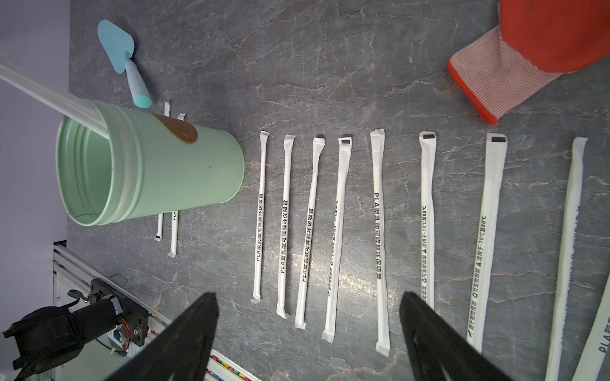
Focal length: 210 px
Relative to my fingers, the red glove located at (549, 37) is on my right.
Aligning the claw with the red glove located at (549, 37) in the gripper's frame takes 0.193 m right and 0.110 m up.
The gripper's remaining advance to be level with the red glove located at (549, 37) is 0.141 m.
